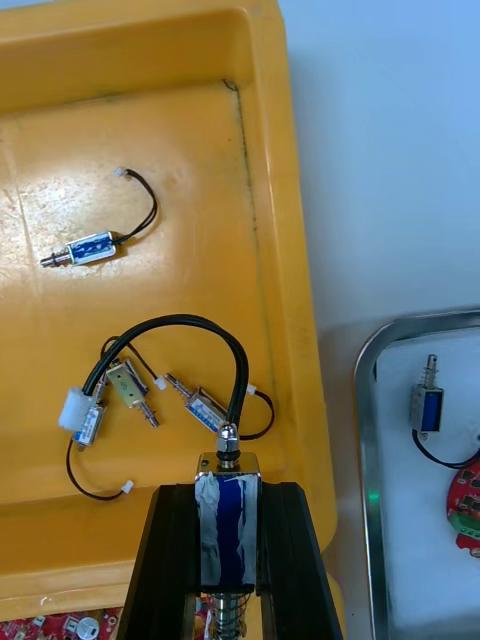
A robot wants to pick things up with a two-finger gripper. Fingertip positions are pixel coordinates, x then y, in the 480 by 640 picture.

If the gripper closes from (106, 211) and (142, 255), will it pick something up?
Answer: Yes

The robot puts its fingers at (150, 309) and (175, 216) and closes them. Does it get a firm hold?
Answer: No

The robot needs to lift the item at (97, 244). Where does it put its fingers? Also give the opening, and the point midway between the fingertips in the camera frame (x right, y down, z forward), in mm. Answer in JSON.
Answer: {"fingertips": [[103, 211], [136, 261]], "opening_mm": 38, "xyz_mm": [-73, -48, 258]}

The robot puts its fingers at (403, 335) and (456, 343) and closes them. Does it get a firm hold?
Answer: No

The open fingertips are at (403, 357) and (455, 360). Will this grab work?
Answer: Yes

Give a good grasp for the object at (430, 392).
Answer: [[396, 388], [450, 390]]

